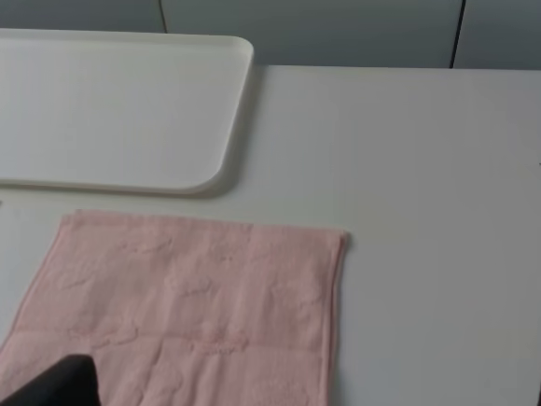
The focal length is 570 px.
from the fingertips, is the pink towel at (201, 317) under 20 centimetres away
=> no
